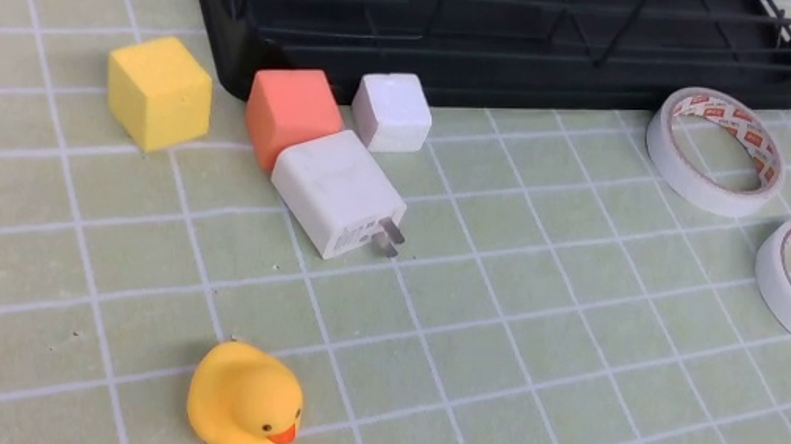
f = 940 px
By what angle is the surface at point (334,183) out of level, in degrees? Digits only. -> 2
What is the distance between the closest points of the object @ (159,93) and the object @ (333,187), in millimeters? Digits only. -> 39
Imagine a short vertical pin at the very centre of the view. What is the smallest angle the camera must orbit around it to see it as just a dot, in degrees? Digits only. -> 42
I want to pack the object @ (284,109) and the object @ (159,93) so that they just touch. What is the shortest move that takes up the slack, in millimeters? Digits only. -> 20
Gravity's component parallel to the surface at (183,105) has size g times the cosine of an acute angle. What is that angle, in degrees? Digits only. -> 7
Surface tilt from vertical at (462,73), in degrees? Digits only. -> 16
